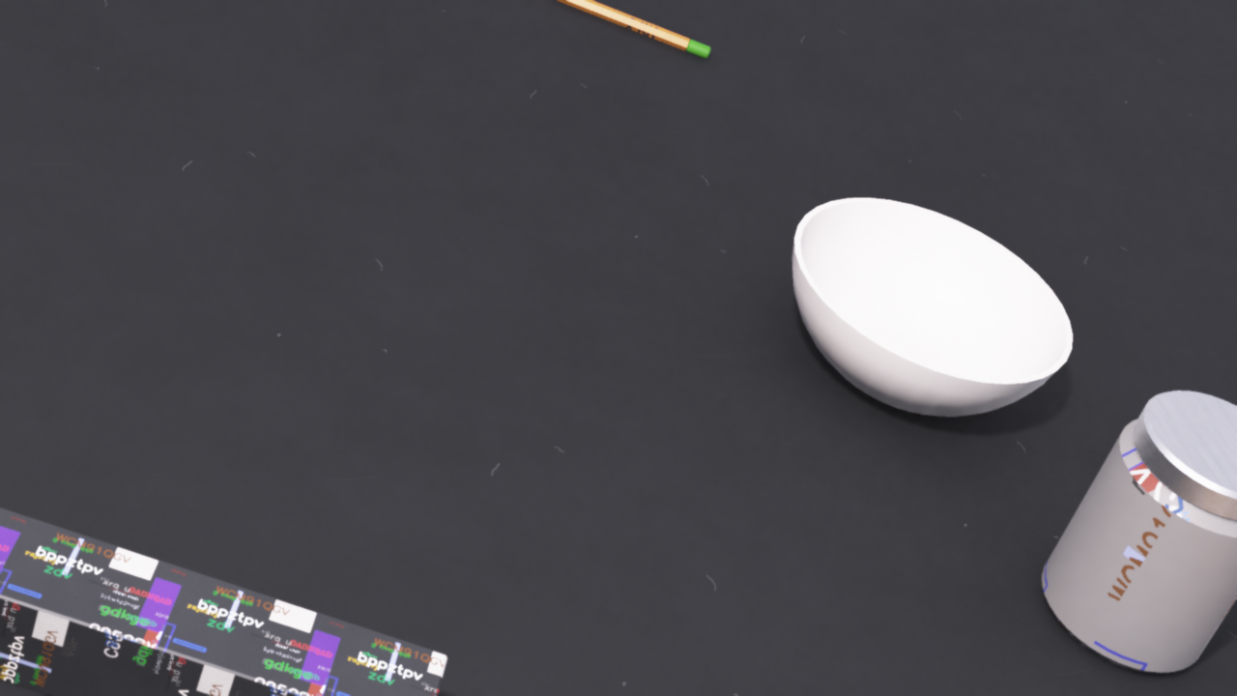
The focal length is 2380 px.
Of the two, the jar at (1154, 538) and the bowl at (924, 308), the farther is the bowl.
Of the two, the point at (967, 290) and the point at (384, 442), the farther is the point at (967, 290).
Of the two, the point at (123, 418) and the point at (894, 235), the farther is the point at (894, 235).
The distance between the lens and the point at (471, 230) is 1.22m.
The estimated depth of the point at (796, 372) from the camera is 1.21m.
